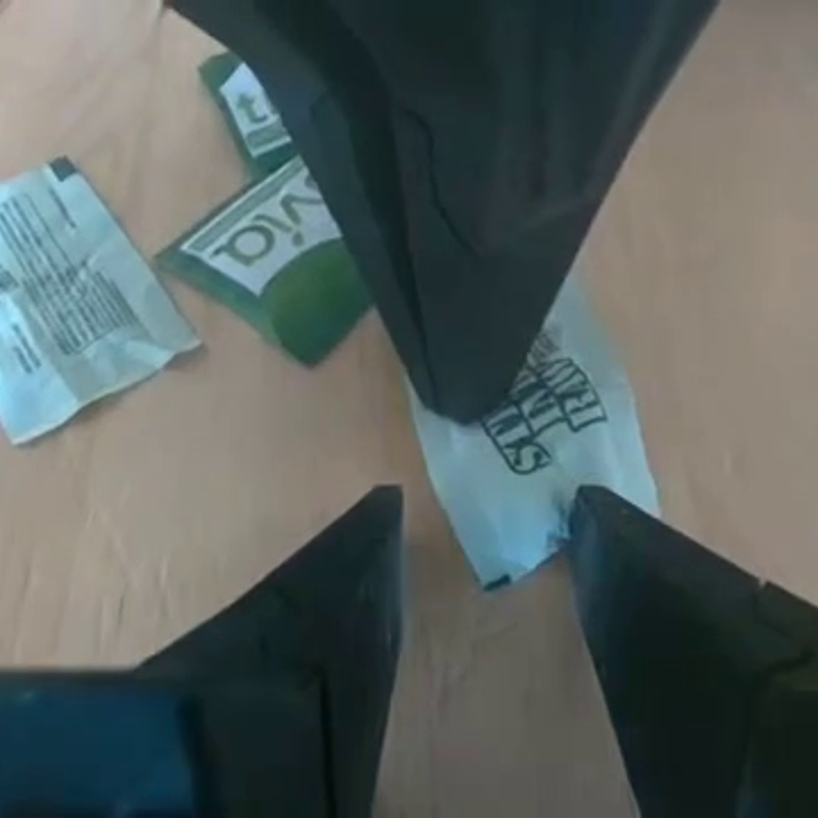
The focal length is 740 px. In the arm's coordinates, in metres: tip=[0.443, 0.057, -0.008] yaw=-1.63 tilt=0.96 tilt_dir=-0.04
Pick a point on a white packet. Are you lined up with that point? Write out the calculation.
White packet: pixel (530, 444)
Going straight down, the gripper lands at: (499, 533)
Offset right in the image ≈ 0.005 m
Offset up in the image ≈ 0.013 m
Image right, in the arm's axes = (cos(yaw), sin(yaw)) = (cos(-1.63), sin(-1.63)) = (-0.059, -0.998)
Image up, in the arm's axes = (-sin(yaw), cos(yaw)) = (0.998, -0.059)
Move = offset right * image right + offset up * image up = 0.005 * (-0.059, -0.998) + 0.013 * (0.998, -0.059) = (0.013, -0.006) m
Target = tip + move = (0.443, 0.057) + (0.013, -0.006) = (0.456, 0.051) m
Distance to move = sqrt(0.013^2 + (-0.006)^2) = 0.014 m
Lined up (within 0.02 m)? 0.014 < 0.02, so yes
